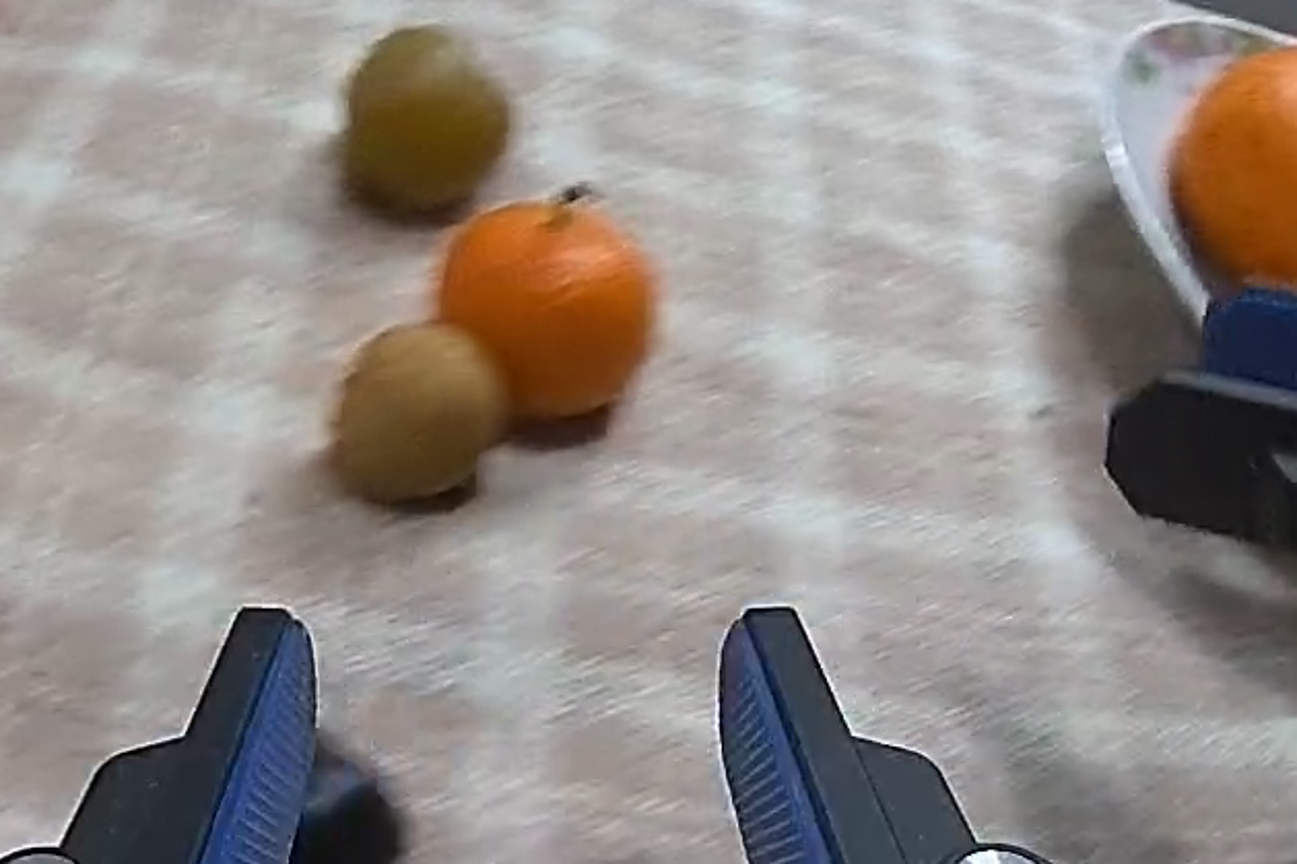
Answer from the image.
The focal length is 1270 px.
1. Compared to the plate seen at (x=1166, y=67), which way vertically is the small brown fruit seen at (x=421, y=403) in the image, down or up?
Down.
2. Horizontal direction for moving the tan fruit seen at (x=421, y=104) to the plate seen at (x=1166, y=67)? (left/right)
Right.
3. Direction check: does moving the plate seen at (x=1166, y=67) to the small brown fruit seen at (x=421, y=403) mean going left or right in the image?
Left.
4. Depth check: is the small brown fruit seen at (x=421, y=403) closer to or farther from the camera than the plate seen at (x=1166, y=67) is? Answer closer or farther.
Closer.
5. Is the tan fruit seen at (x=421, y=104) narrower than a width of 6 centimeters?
Yes.
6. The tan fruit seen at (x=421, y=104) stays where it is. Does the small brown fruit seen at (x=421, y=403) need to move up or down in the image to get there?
Up.
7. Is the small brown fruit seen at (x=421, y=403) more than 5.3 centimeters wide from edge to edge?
No.
